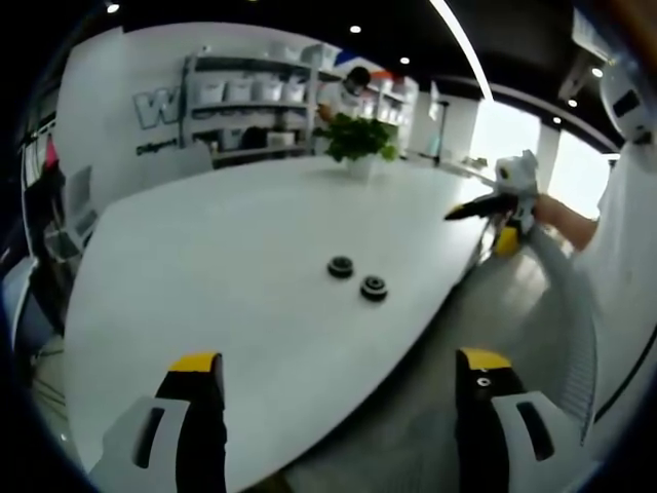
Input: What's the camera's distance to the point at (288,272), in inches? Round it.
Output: Roughly 14 in.
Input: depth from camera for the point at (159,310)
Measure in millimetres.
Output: Estimated at 245 mm.
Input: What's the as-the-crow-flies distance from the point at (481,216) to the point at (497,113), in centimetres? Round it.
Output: Around 541 cm.
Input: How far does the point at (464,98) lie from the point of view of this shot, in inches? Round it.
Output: Around 140 in.
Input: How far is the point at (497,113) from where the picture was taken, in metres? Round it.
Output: The depth is 3.14 m.
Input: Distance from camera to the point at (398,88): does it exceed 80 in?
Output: yes
